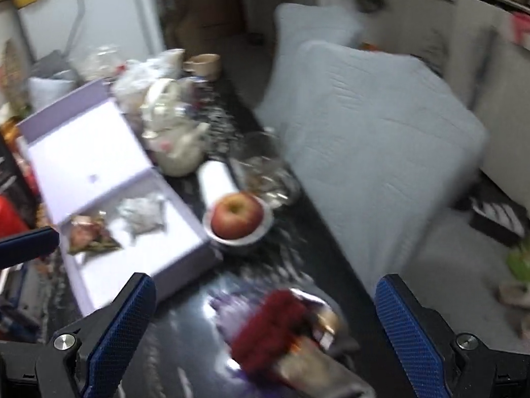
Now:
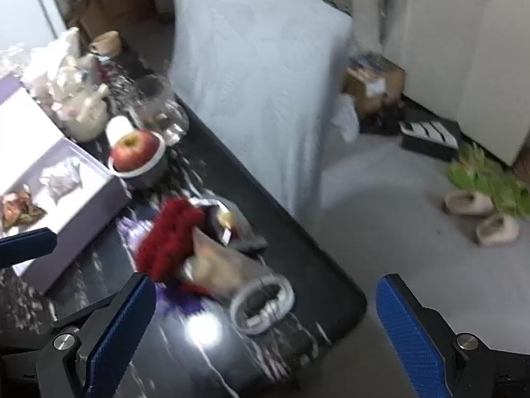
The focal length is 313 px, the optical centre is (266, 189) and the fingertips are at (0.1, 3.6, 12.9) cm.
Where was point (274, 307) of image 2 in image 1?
out of view
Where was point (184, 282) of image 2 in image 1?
[275, 375]
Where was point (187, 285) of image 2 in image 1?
[277, 377]
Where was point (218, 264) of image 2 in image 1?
[314, 367]
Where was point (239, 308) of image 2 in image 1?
out of view
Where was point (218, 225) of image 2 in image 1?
[318, 325]
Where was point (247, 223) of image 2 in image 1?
[347, 328]
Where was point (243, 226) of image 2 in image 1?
[343, 331]
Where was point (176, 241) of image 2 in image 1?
[279, 340]
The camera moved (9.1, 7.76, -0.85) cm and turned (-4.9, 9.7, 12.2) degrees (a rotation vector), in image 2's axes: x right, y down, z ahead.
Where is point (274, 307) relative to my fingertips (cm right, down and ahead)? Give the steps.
Same point in image 1: out of view, so can't triangulate
Estimated depth ≈ 32.9 cm
Right of the camera ≈ 1.0 cm
Down from the camera ≈ 13.0 cm
Offset = (right, down, depth) - fingertips = (1.0, 13.0, 32.9) - (0.1, 3.6, 12.9) = (0.9, 9.4, 20.0) cm
Is that point where the fingertips would close? no
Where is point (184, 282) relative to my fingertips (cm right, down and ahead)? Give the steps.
Same point in image 1: (275, 375)
Lens distortion: too large to triangulate
Estimated depth ≈ 34.7 cm
Right of the camera ≈ -9.5 cm
Down from the camera ≈ 10.9 cm
Offset = (right, down, depth) - fingertips = (-9.5, 10.9, 34.7) - (0.1, 3.6, 12.9) = (-9.6, 7.3, 21.8) cm
Is that point where the fingertips would close? no
